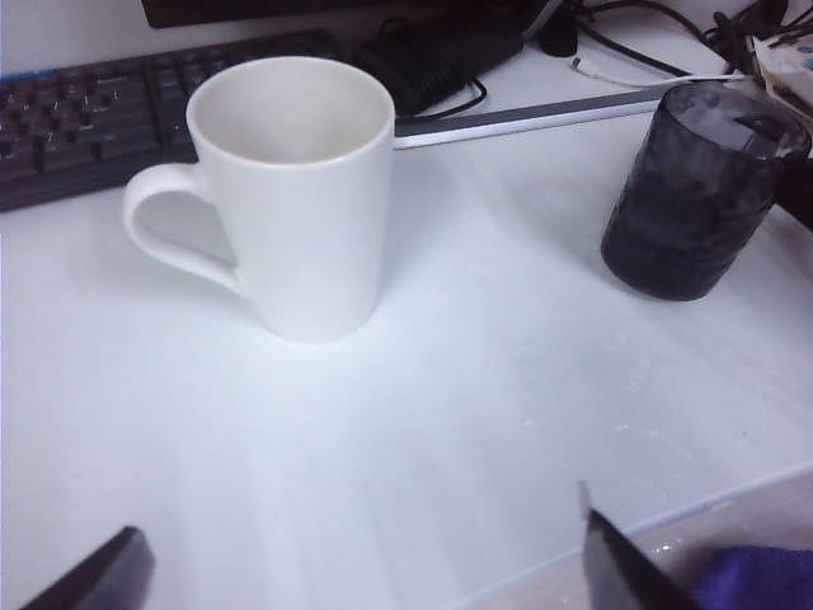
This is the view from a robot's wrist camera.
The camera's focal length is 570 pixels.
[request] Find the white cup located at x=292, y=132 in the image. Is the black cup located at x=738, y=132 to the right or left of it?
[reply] right
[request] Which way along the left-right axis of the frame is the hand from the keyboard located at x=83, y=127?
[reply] right
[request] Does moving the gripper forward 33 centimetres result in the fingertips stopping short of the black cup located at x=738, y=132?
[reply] nope
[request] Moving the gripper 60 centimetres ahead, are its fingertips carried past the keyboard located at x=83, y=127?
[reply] yep
